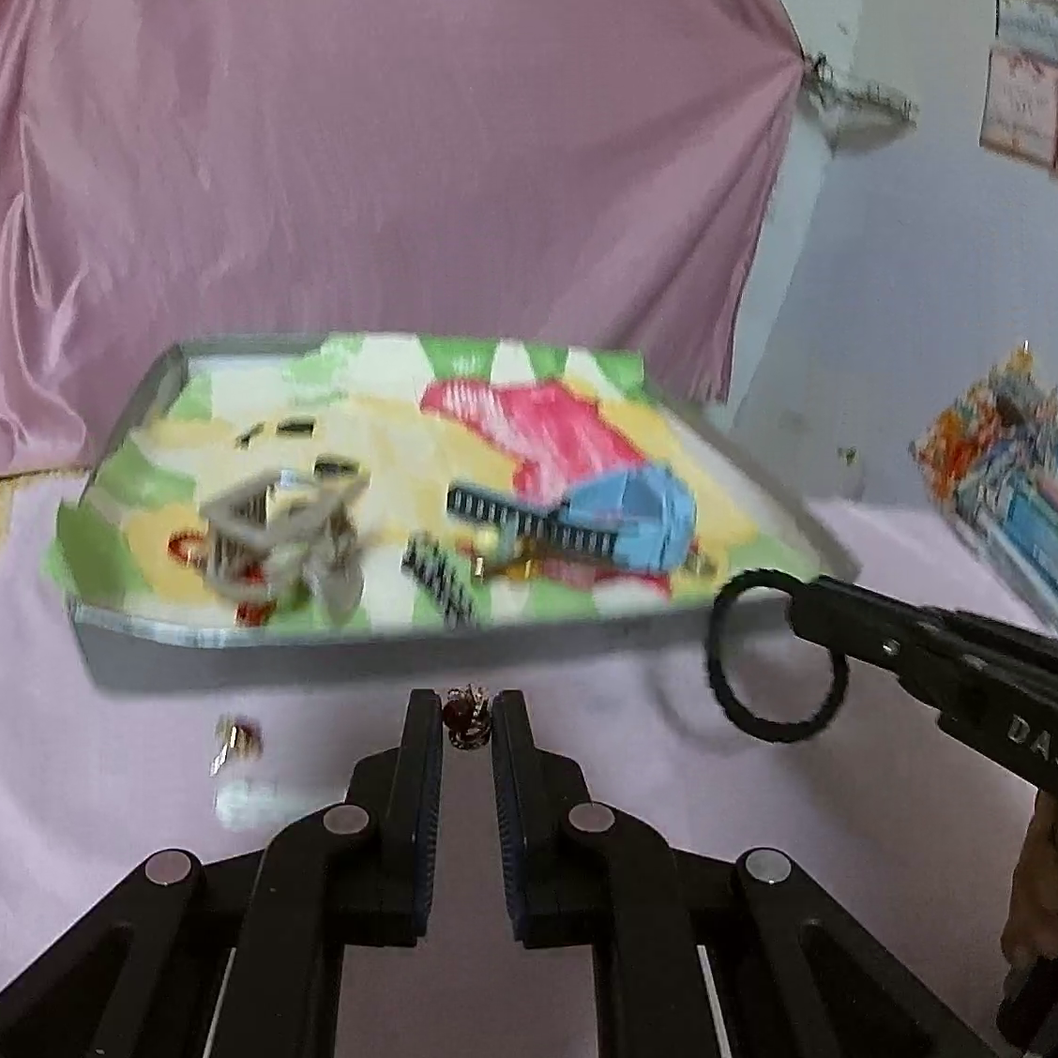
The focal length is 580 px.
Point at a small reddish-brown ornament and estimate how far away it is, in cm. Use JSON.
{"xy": [464, 720], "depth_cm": 12.3}
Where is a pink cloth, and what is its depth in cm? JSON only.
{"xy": [98, 807], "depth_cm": 13.1}
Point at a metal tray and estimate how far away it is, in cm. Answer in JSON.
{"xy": [165, 643], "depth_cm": 15.0}
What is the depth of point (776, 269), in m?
1.135
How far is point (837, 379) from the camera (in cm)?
109.5
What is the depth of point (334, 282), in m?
0.830
